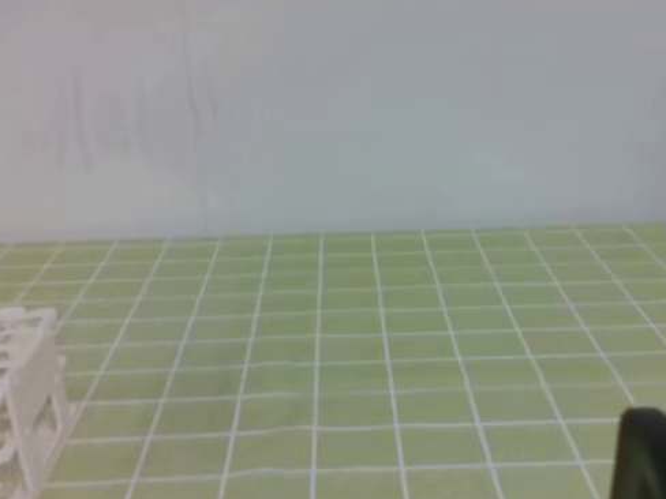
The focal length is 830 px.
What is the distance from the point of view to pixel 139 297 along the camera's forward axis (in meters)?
0.648

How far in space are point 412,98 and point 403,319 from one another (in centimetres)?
23.6

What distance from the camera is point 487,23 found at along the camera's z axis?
28.17 inches

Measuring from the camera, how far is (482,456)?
436 mm

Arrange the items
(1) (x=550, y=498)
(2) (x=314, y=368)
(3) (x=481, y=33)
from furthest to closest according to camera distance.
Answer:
(3) (x=481, y=33) > (2) (x=314, y=368) > (1) (x=550, y=498)

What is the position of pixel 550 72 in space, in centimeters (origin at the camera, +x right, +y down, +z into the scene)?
(19.0, -15.4, 73.4)

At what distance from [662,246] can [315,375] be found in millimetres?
365

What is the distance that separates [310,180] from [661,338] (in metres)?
0.347

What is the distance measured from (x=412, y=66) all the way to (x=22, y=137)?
345 millimetres

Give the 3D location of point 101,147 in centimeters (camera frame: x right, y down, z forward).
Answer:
(-20.5, -8.9, 75.2)

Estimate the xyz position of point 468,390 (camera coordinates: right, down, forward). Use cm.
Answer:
(8.3, 8.6, 49.9)

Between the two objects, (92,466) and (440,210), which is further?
(440,210)

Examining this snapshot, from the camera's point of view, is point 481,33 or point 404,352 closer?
point 404,352

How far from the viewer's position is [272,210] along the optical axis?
780 mm

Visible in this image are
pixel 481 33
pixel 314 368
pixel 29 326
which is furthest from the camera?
pixel 481 33

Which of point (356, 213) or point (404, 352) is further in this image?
point (356, 213)

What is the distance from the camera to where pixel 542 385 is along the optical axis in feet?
1.646

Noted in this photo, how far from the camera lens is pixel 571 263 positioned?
0.685m

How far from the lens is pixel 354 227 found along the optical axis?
2.573ft

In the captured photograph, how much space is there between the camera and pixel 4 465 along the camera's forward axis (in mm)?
392

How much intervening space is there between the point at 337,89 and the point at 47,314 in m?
0.360

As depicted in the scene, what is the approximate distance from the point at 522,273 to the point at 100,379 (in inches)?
13.29

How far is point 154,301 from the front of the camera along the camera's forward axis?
2.094 feet
